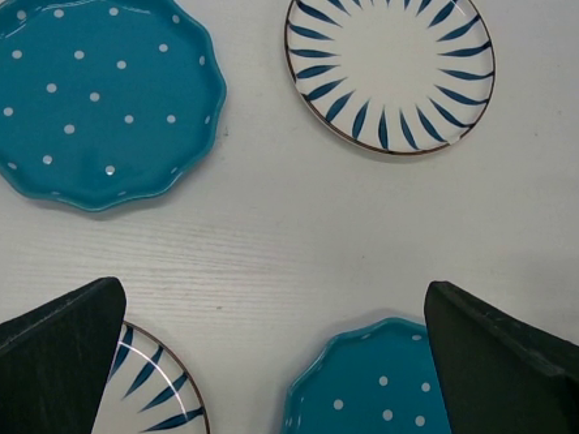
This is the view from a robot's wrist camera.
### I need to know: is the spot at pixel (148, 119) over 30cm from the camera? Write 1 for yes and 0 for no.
1

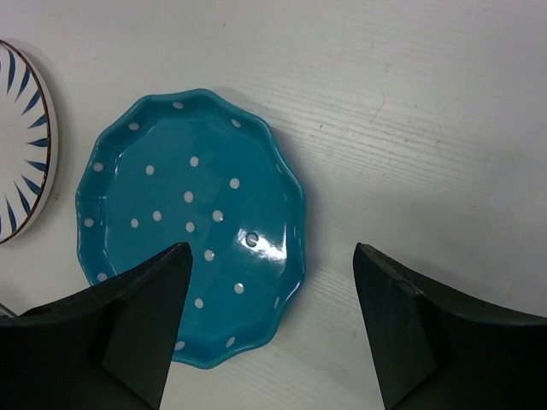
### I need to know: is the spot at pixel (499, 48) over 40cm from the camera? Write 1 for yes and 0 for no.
0

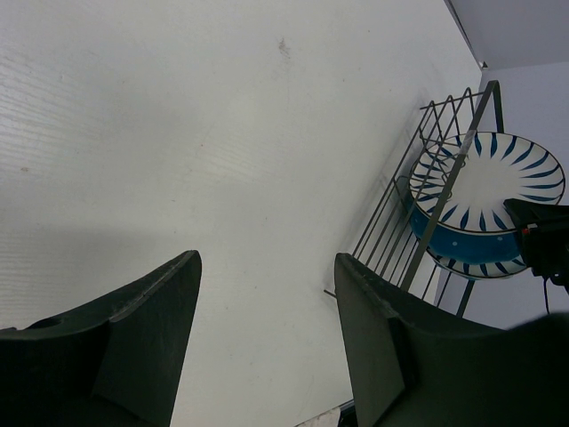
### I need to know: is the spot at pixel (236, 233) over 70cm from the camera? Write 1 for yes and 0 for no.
0

